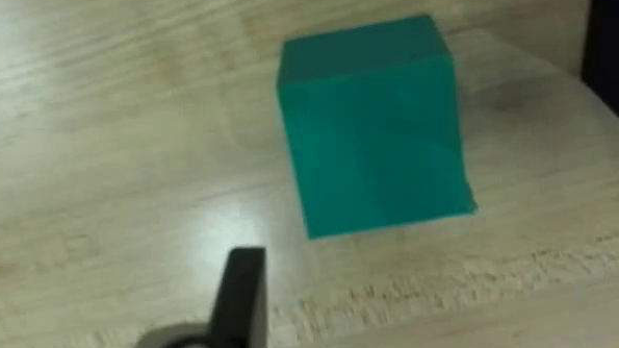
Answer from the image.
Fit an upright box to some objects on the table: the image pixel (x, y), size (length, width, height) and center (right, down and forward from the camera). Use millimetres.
green cube: [370, 121]; [45, 43, 47]; [17, -17, 214] mm

